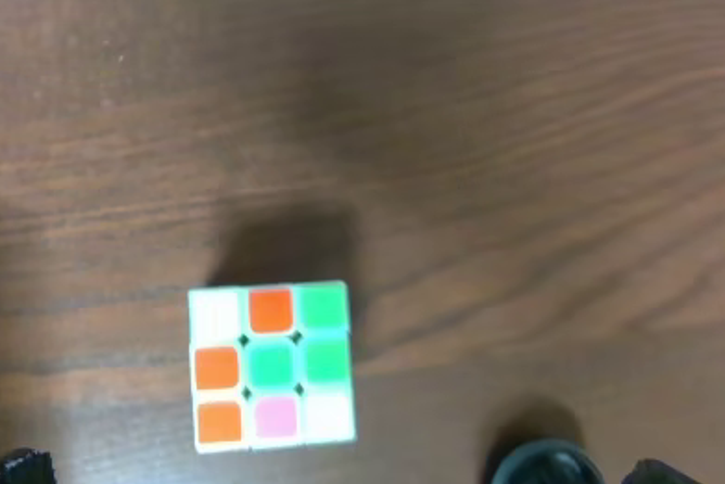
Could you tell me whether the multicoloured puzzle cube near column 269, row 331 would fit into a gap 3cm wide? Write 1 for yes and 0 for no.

0

